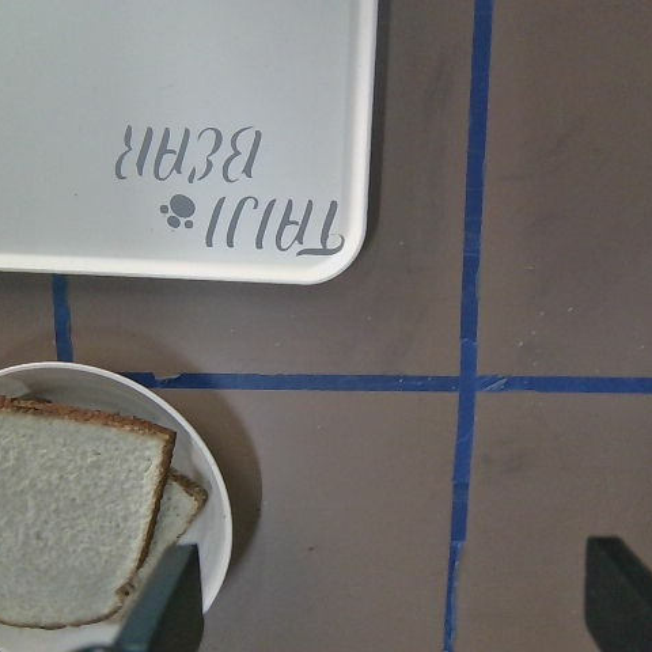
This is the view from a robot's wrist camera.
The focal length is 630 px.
Determine the axial distance between the fingertips and the plate seen at (82,386).
A. 21.3 centimetres
B. 36.3 centimetres
A
The gripper needs to line up with the plate seen at (82,386); what side-to-side move does that take?
A. right by 16.6 centimetres
B. left by 16.6 centimetres
B
